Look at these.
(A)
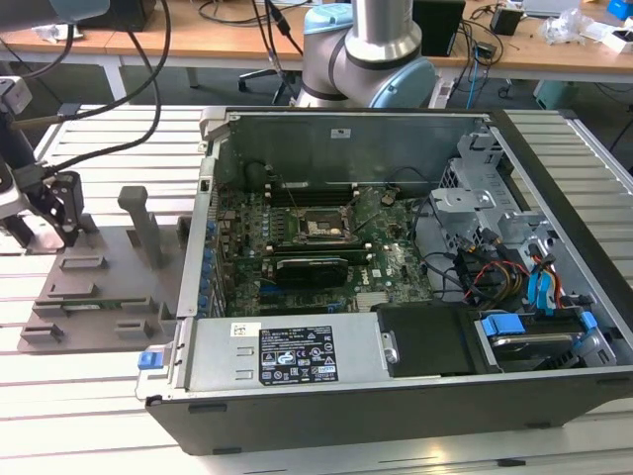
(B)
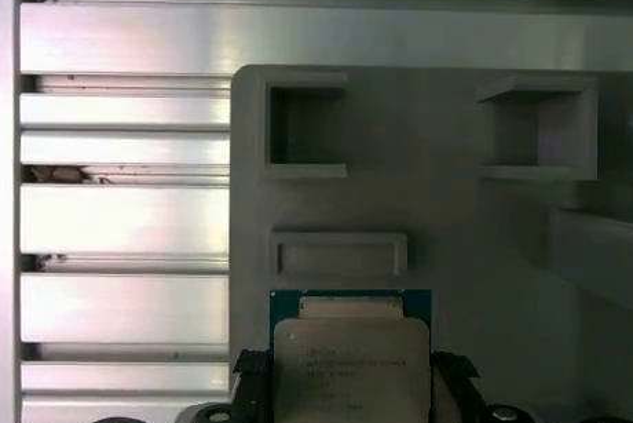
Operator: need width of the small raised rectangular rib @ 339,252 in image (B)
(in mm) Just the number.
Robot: 21
